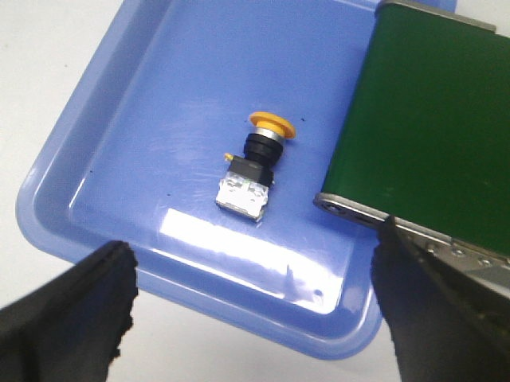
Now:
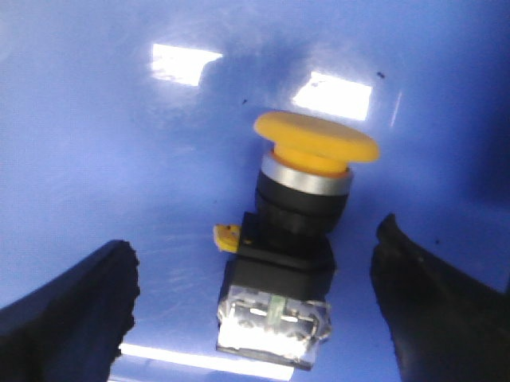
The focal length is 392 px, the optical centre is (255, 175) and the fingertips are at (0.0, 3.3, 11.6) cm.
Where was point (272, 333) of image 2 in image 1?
[242, 198]
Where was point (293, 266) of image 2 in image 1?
[256, 167]
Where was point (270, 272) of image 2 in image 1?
[245, 168]
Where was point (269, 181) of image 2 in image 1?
[252, 134]
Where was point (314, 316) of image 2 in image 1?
[261, 192]
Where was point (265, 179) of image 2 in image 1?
[250, 134]
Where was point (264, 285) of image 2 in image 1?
[242, 173]
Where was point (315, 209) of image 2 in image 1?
[269, 143]
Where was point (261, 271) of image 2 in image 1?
[241, 167]
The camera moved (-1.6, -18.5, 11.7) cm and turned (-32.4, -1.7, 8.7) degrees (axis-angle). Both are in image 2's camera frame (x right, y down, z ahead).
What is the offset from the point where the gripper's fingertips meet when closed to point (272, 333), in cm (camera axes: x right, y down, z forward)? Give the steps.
Same point in image 1: (242, 198)
Lens distortion: small
Corrected for the turn = (242, 198) rotated by (32.4, 1.7, -8.7) degrees = (238, -40)
Disparity in y = -40 − 333 = -373 px
Pixels from centre = -40 − 175 = -215 px
Depth = (focal length × move down − pixels from centre × move ahead) / disparity = (392 × (-18.5) − (-215) × 11.7) / (-373) = (-7252 − (-2515.5)) / (-373) = -4736.5 / (-373) = 12.7 cm
Right of the camera = (x − centre x) × depth / focal length = (272 − 255) × 12.7 / 392 = 0.6 cm
Down from the camera = (y − centre y) × depth / focal length = (333 − 175) × 12.7 / 392 = 5.1 cm
Offset = (right, down, depth) − fingertips = (0.6, 5.1, 12.7) − (0.0, 3.3, 11.6) = (0.6, 1.8, 1.1) cm
Would closing now pinch that exact spot? no
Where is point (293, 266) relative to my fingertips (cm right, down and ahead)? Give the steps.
Same point in image 1: (256, 167)
Lens distortion: small
Corrected for the turn = (256, 167) rotated by (32.4, 1.7, -8.7) degrees = (248, -85)
Disparity in y = -85 − 266 = -351 px
Pixels from centre = -85 − 175 = -260 px
Depth = (focal length × move down − pixels from centre × move ahead) / disparity = (392 × (-18.5) − (-260) × 11.7) / (-351) = (-7252 − (-3042)) / (-351) = -4210 / (-351) = 12.0 cm
Right of the camera = (x − centre x) × depth / focal length = (293 − 255) × 12.0 / 392 = 1.2 cm
Down from the camera = (y − centre y) × depth / focal length = (266 − 175) × 12.0 / 392 = 2.8 cm
Offset = (right, down, depth) − fingertips = (1.2, 2.8, 12.0) − (0.0, 3.3, 11.6) = (1.2, -0.5, 0.4) cm
Would closing now pinch that exact spot? maybe
